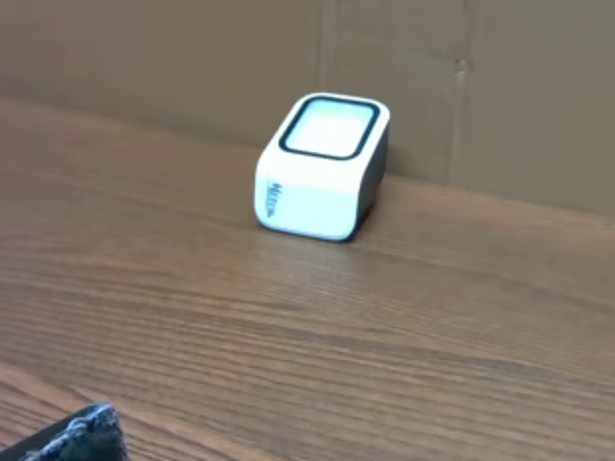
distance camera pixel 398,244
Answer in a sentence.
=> The distance from the camera to pixel 398,244 is 53.6 centimeters.
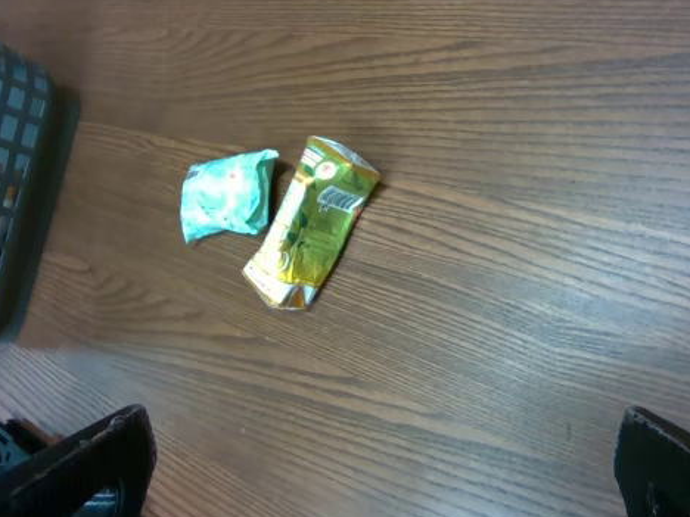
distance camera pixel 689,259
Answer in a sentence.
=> The distance from the camera to pixel 689,259 is 28.1 centimeters.
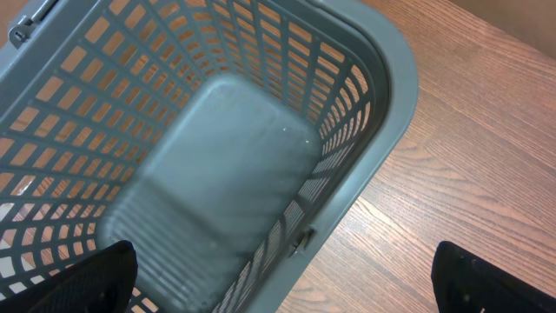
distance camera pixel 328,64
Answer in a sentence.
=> The distance from the camera to pixel 328,64 is 29.5 centimeters.
